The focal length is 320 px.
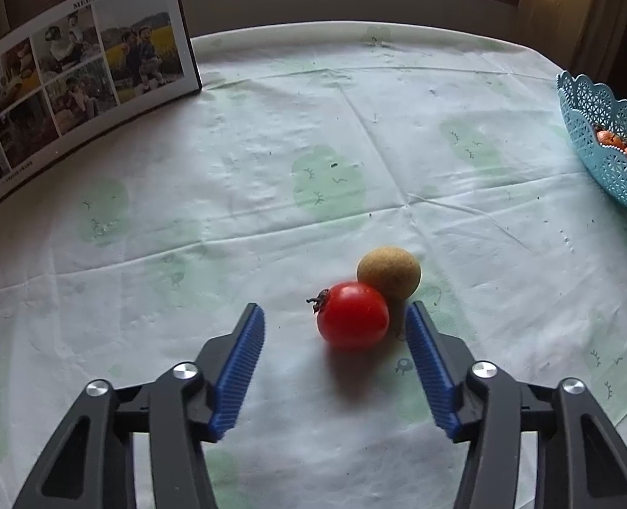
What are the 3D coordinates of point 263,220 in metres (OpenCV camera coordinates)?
(-0.027, -0.018, 0.169)

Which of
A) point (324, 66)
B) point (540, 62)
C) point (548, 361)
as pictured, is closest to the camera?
point (548, 361)

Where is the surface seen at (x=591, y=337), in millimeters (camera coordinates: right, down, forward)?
(149, 50, 119)

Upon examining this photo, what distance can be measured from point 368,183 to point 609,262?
17.7cm

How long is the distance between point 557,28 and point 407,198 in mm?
811

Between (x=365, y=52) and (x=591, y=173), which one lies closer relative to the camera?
(x=591, y=173)

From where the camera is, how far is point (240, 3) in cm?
46.8

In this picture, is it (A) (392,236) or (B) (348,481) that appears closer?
(B) (348,481)

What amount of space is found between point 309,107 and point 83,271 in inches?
7.84

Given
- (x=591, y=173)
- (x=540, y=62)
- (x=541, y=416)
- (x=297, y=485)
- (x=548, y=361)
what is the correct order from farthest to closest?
(x=540, y=62) > (x=591, y=173) > (x=548, y=361) > (x=297, y=485) > (x=541, y=416)

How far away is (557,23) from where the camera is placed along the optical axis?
453mm

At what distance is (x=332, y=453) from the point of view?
105 mm

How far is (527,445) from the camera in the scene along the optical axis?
96 millimetres

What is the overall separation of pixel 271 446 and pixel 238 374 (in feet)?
0.136

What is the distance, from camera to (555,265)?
14.7 centimetres

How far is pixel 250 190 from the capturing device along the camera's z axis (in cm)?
18.1

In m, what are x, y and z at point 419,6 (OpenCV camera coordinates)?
(0.225, -0.545, 0.515)

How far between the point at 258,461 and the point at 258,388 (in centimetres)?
3.1

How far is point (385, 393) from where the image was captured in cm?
11.8

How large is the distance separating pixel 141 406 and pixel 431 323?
9.2 centimetres

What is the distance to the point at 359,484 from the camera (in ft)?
0.317

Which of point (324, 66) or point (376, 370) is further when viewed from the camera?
point (324, 66)

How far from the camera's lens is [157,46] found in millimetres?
211
